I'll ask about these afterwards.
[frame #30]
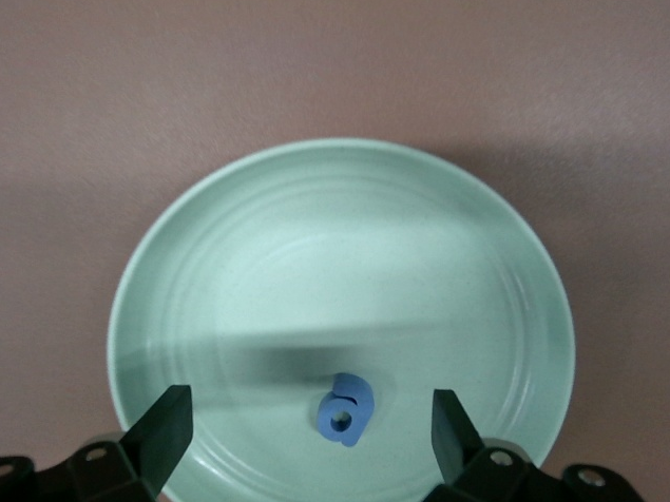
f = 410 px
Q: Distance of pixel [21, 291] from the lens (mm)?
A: 197 mm
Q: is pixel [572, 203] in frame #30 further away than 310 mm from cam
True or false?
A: false
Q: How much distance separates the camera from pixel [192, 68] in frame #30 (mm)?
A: 175 mm
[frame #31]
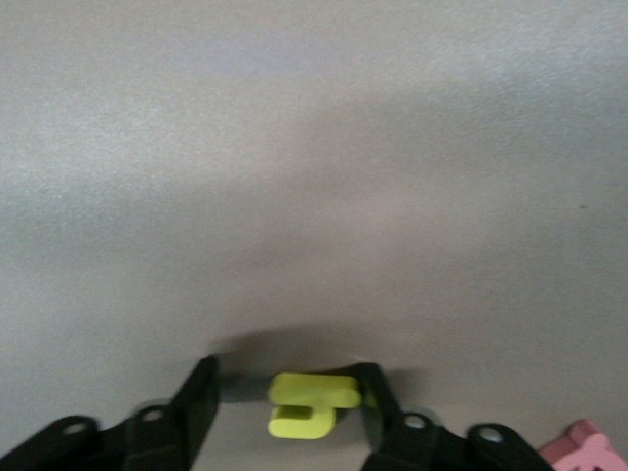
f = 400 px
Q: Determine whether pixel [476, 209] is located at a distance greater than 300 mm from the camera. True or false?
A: false
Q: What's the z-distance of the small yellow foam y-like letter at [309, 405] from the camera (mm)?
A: 146 mm
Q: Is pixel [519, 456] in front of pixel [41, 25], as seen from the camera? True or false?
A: true
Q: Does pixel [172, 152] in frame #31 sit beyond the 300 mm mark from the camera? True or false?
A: false
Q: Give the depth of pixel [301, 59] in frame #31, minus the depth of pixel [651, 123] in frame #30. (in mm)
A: -51 mm
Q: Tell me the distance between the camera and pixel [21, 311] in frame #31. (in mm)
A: 153 mm
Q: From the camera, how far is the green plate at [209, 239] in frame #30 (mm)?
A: 181 mm
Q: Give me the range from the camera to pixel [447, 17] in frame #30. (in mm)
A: 170 mm
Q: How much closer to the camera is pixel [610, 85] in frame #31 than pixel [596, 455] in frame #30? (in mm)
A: 89 mm
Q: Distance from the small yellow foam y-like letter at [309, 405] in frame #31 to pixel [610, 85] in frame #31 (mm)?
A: 146 mm
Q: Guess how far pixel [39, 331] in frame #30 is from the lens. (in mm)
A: 201 mm
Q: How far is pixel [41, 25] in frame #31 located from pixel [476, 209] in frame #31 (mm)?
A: 155 mm
